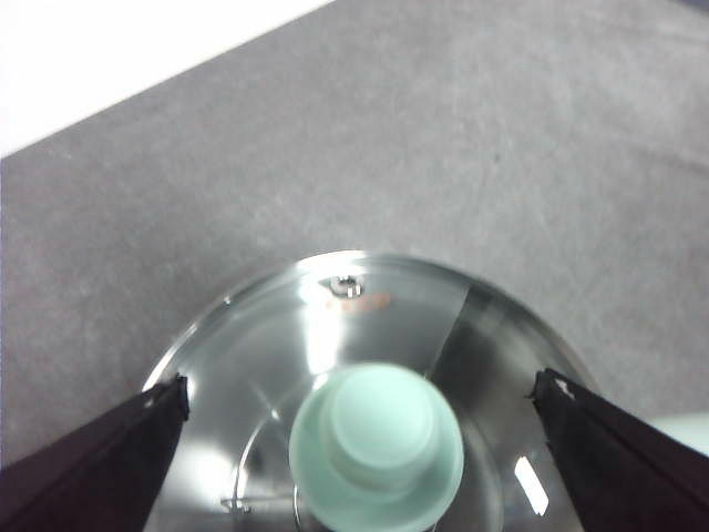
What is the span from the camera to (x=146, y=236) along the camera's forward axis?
1.245 ft

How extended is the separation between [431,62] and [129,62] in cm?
28.6

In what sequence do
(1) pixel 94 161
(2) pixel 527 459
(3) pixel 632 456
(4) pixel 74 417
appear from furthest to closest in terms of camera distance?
(1) pixel 94 161 → (4) pixel 74 417 → (2) pixel 527 459 → (3) pixel 632 456

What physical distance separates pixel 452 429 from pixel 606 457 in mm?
58

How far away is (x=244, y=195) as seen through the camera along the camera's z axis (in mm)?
405

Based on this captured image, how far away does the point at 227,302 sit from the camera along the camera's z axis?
0.184 meters

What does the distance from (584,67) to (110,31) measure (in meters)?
0.447

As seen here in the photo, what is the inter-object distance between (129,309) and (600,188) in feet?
1.242

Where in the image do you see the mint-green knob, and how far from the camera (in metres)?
[378, 446], 0.125 metres

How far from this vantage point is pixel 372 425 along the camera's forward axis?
0.126m

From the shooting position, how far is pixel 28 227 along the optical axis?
1.249 ft

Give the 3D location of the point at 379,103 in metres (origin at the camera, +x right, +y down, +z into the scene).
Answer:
(0.016, -0.153, 0.474)

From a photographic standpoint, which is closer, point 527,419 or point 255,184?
point 527,419

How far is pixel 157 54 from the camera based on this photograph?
46.6 cm

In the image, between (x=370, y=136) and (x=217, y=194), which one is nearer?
(x=217, y=194)

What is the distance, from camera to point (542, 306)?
14.13 inches

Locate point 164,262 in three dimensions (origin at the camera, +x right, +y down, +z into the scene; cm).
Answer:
(-14.4, -0.3, 36.7)

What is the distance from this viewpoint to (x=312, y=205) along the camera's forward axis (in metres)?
0.402
